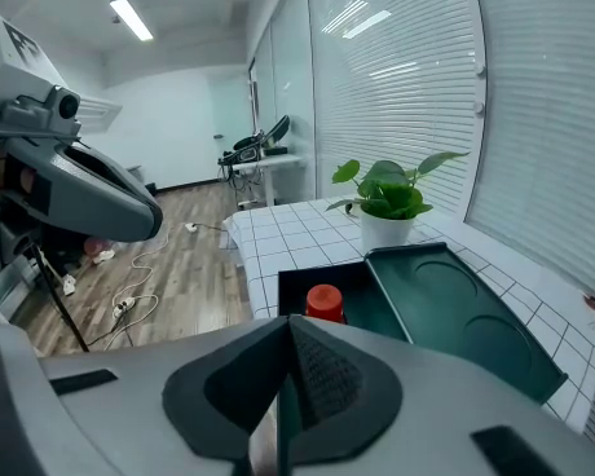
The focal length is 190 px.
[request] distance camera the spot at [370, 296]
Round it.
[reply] roughly 0.3 m
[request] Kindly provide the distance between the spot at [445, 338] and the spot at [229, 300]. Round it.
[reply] roughly 1.4 m
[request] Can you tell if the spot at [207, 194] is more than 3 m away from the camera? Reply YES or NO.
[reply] YES
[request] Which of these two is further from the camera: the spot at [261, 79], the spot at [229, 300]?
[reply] the spot at [261, 79]
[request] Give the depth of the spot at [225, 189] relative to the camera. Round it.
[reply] roughly 3.9 m
